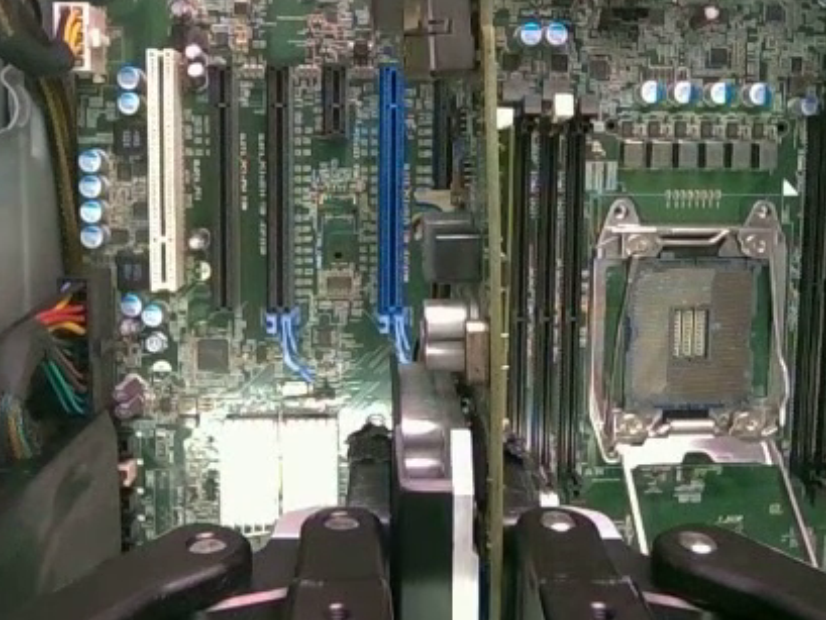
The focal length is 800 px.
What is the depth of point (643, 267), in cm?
30.2
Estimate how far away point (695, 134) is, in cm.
30.0
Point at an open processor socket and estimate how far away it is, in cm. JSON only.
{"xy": [689, 324], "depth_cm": 30.5}
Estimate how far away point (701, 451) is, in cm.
29.9
